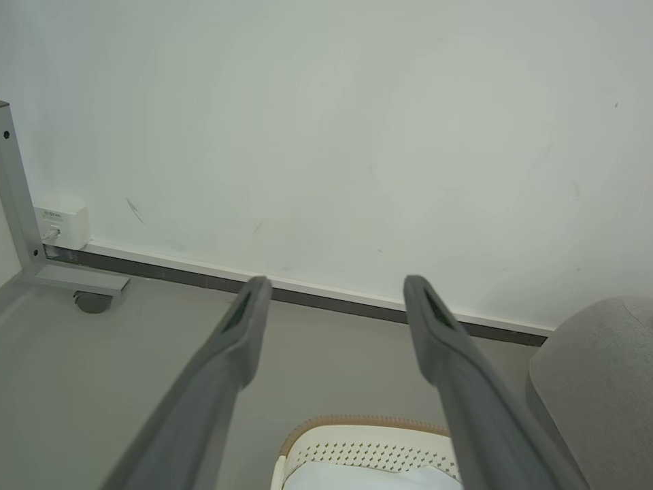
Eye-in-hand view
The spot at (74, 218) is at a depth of 67.4 centimetres.
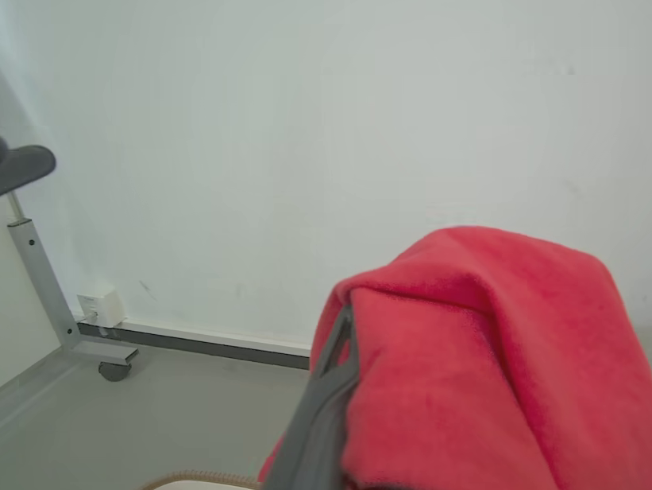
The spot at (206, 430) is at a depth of 76.2 centimetres.
